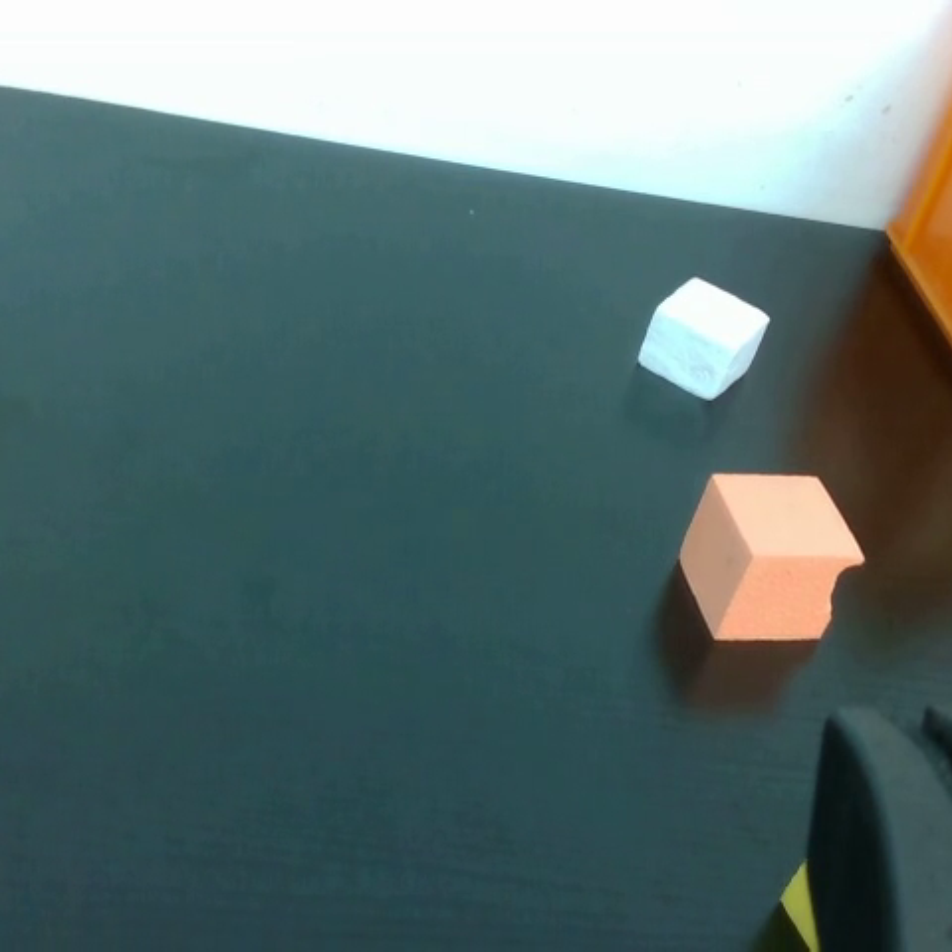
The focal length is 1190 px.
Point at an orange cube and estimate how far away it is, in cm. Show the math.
Location: (770, 556)
Endpoints: (679, 558), (863, 558)
Apparent span = 863 - 679 = 184 px
Physical span ≈ 5.8 cm
Depth = focal length · physical span / apparent span = 1190 · 5.8 / 184 = 37.5 cm
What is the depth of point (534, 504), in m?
0.404
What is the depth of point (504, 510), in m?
0.398
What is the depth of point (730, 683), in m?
0.355
